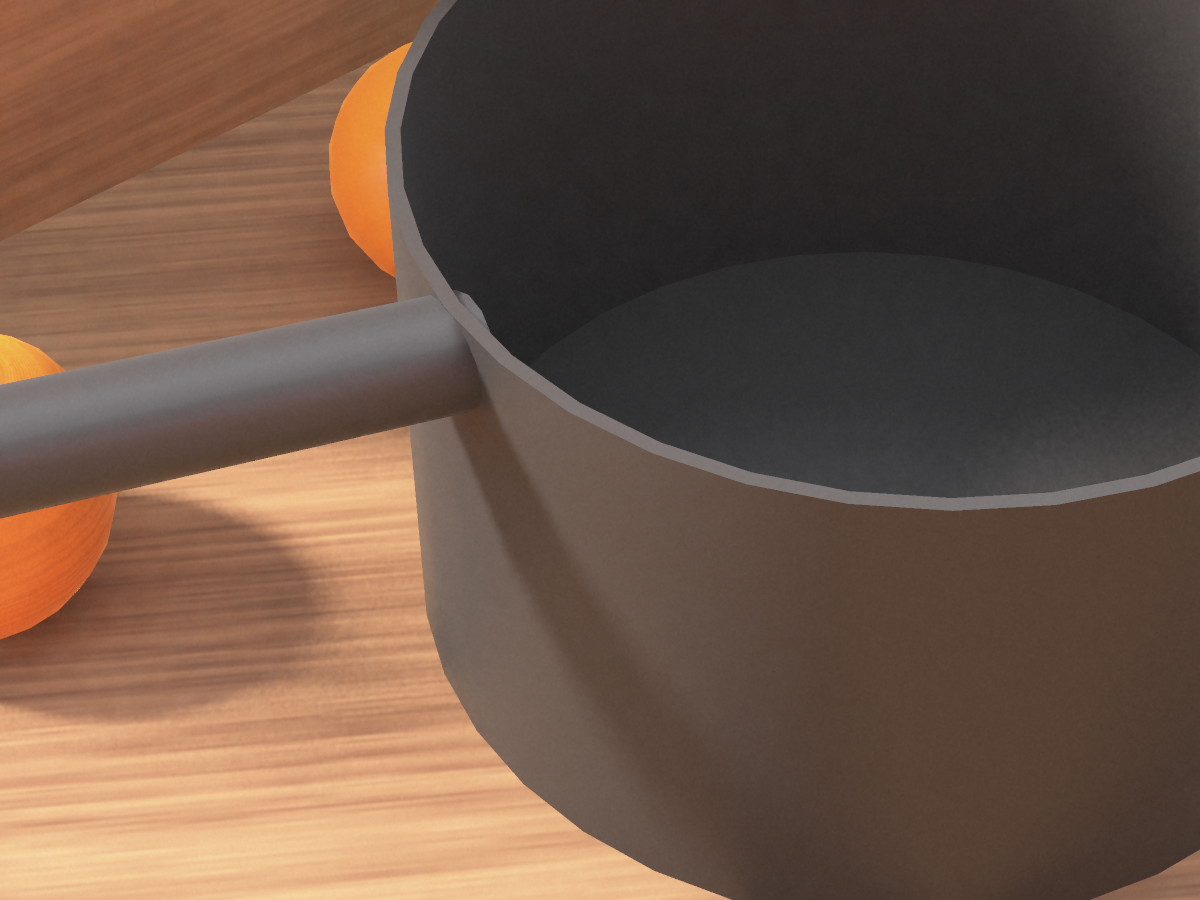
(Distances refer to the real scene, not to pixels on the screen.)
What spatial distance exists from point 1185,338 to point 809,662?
0.641ft

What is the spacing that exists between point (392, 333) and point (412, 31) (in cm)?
26.2

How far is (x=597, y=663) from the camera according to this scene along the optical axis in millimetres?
636

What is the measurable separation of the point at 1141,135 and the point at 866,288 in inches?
2.94

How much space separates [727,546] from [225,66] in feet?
0.892

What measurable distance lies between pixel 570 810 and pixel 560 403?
112 mm

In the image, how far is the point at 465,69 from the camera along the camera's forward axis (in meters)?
0.691

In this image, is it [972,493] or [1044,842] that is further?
[972,493]

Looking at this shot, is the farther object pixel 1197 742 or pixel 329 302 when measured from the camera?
pixel 329 302

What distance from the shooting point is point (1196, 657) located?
2.040 feet

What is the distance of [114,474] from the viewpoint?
22.91 inches

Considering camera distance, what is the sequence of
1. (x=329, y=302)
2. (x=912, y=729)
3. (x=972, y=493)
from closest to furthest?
(x=912, y=729)
(x=972, y=493)
(x=329, y=302)

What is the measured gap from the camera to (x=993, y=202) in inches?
30.61

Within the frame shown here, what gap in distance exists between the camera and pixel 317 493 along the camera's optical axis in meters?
0.743

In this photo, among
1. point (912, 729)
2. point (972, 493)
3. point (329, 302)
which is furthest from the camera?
point (329, 302)

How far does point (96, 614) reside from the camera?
0.718 meters

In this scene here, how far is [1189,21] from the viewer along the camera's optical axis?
72.1 cm

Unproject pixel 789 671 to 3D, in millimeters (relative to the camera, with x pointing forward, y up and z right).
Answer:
(612, -39, 33)

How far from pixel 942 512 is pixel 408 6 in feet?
1.029

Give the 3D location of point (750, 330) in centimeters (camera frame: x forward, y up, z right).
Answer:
(77.4, 2.7, 3.4)

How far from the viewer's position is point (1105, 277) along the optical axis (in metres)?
0.776

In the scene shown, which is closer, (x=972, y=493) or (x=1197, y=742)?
(x=1197, y=742)

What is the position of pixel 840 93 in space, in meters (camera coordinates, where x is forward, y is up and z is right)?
(0.762, 0.078, 0.053)
